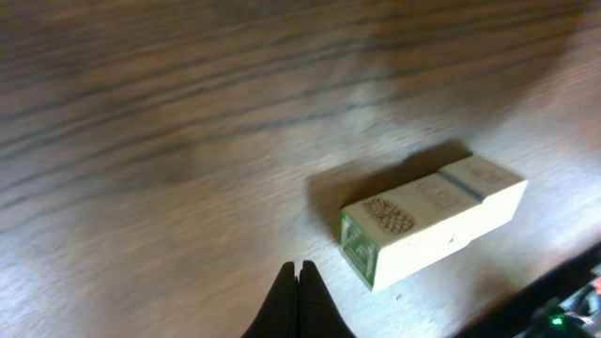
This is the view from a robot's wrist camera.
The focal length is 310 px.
[request] I'd like to know which is nearer the camera: point (459, 126) or point (69, 95).
[reply] Point (69, 95)
[request] Depth check: which is nearer the camera, point (50, 37) or point (485, 315)?
[reply] Point (50, 37)
[request] How much deeper does point (485, 314) sit in the image than point (262, 77)?
[reply] 0.228 m
[request] distance point (262, 77) and point (188, 216)
[reply] 0.058 m
[request] Point (485, 315) is how far from point (485, 314)?
[reply] 0.008 m
[request] At what distance from the camera does point (188, 216) appear?
[reply] 0.115 m
[request] how far is point (459, 126) from point (50, 37) in real life
[reply] 0.165 m
